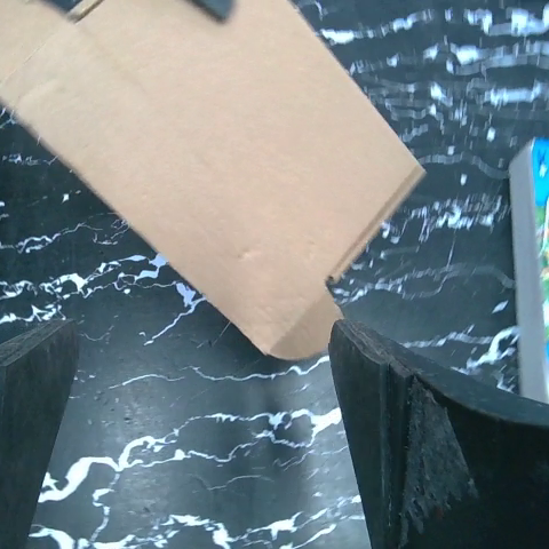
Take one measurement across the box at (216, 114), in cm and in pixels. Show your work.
Actual size ≈ 14.0 cm
Opposite edges: (120, 216), (304, 22)
Apparent size = √((304 - 120)² + (216 - 22)²) = 267 px
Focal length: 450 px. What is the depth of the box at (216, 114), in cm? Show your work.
Distance = focal length · actual size / apparent size = 450 · 14.0 / 267 = 23.6 cm
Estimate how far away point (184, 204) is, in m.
0.219
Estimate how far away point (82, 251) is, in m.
0.351
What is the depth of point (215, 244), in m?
0.225
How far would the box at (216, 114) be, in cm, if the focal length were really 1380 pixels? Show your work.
Distance = focal length · actual size / apparent size = 1380 · 14.0 / 267 = 72.4 cm
